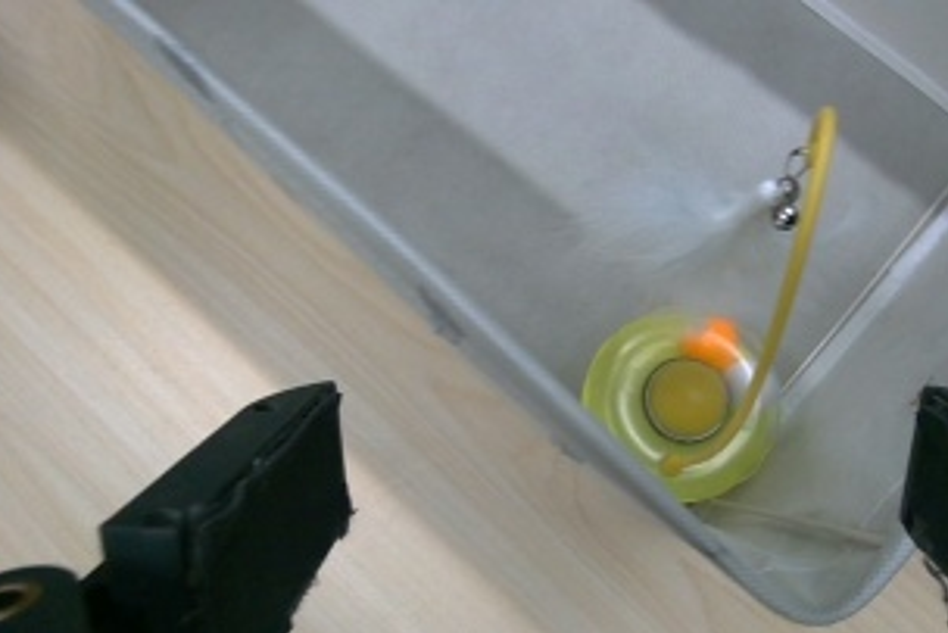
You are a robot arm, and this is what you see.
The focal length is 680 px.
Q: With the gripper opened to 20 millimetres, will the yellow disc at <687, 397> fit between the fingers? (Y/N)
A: N
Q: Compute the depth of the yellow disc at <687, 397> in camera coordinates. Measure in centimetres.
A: about 30.3 centimetres
